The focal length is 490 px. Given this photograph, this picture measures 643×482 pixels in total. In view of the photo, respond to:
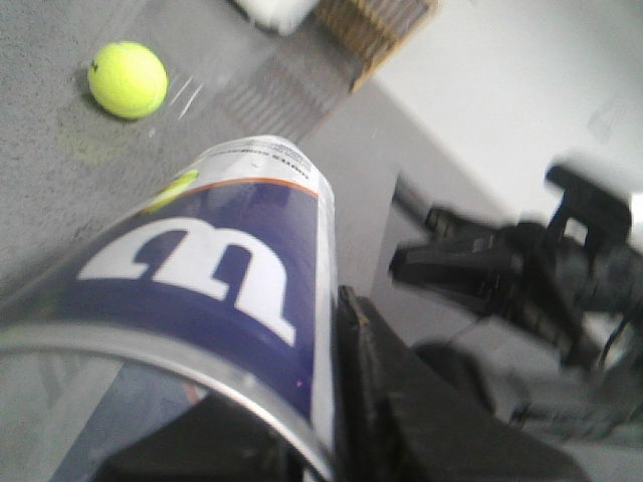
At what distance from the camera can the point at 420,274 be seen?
0.31 meters

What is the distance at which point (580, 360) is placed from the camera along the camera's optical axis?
0.30 metres

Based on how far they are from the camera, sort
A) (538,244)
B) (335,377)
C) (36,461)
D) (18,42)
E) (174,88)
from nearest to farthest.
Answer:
1. (335,377)
2. (36,461)
3. (538,244)
4. (18,42)
5. (174,88)

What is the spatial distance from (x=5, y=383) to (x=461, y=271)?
256mm

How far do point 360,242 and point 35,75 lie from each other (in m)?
0.40

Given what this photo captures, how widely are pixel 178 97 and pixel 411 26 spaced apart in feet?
2.39

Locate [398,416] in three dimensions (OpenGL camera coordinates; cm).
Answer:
(1.0, -2.6, -6.5)

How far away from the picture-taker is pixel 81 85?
426 mm

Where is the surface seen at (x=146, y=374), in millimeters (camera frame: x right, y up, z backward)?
(-49, -42, -138)

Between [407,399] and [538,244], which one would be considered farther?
[538,244]

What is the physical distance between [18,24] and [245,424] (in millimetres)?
464

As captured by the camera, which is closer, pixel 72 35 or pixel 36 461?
pixel 36 461

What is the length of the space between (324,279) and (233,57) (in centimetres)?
67.1

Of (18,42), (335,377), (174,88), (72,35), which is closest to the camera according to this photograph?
(335,377)

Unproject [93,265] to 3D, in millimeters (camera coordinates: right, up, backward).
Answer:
(-40, -8, -87)

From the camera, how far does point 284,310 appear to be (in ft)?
0.29

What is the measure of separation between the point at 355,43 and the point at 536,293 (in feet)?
3.45

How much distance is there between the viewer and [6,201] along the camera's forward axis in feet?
1.01

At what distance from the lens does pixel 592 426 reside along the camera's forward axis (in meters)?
0.35

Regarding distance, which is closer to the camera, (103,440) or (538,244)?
(103,440)

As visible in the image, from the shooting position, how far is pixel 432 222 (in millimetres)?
383

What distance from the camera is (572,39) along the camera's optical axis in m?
1.29

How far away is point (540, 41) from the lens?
4.269 feet
